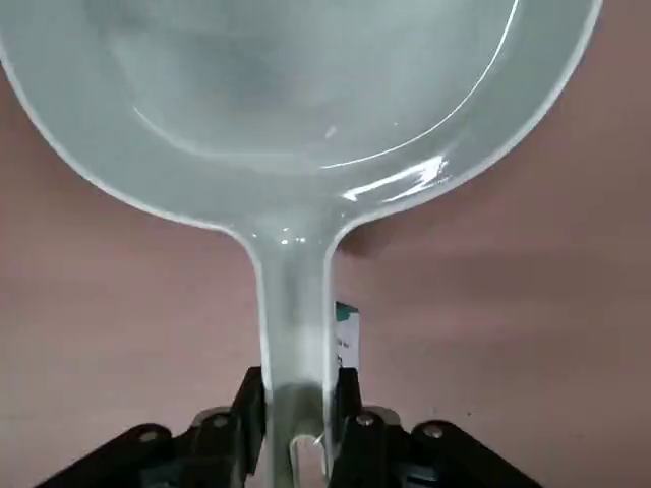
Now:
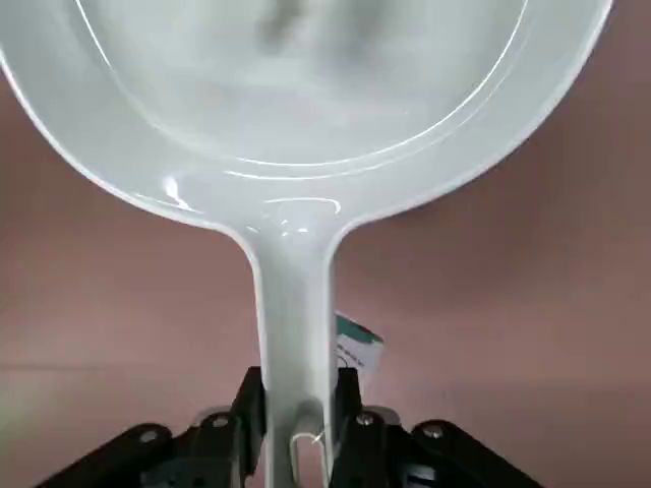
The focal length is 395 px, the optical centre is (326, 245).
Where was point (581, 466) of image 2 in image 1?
[587, 466]
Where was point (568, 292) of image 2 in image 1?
[605, 326]
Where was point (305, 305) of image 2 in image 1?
moved
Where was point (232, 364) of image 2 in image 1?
hidden
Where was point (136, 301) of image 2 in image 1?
[112, 351]
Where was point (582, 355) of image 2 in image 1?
[607, 380]
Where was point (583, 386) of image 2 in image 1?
[602, 405]
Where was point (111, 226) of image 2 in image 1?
[65, 270]
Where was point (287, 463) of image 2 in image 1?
moved
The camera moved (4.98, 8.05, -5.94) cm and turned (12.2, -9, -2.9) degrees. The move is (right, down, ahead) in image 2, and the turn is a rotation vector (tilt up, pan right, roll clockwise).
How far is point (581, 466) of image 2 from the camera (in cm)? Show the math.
In image 1: (587, 466)
Lens distortion: small
Without the rotation = (587, 466) rotated by (-12.2, 9, 2.9) degrees = (732, 661)
Disparity in y = 661 - 466 = 195 px
Pixels from centre = 661 - 245 = 416 px
Depth = (focal length * move down - pixels from centre * move ahead) / disparity = (395 * 8.05 - 416 * (-5.94)) / 195 = (3179.75 - (-2471.04)) / 195 = 5650.79 / 195 = 29.0 cm
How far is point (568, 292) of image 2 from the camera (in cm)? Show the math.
In image 1: (605, 326)
Lens distortion: small
Without the rotation = (605, 326) rotated by (-12.2, 9, 2.9) degrees = (732, 459)
Disparity in y = 459 - 292 = 167 px
Pixels from centre = 459 - 245 = 214 px
Depth = (focal length * move down - pixels from centre * move ahead) / disparity = (395 * 8.05 - 214 * (-5.94)) / 167 = (3179.75 - (-1271.16)) / 167 = 4450.91 / 167 = 26.7 cm
